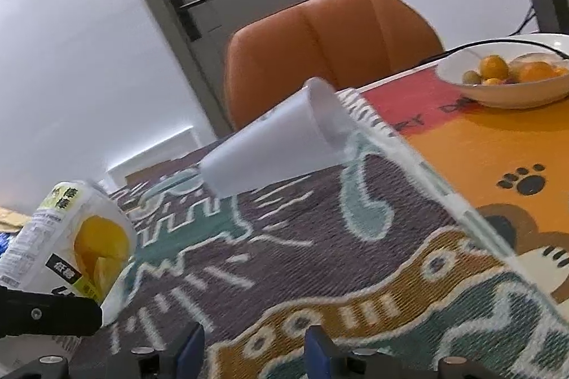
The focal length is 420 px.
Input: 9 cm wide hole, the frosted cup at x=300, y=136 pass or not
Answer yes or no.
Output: Yes
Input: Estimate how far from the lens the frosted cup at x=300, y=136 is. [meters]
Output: The camera is 0.360 m from the frosted cup at x=300, y=136.
